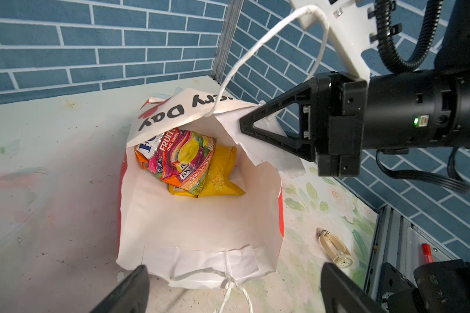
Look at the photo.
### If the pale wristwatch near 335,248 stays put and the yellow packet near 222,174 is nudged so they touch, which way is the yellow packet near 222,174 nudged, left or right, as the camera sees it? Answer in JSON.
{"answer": "right"}

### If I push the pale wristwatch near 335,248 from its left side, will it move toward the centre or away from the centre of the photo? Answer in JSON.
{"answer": "away from the centre"}

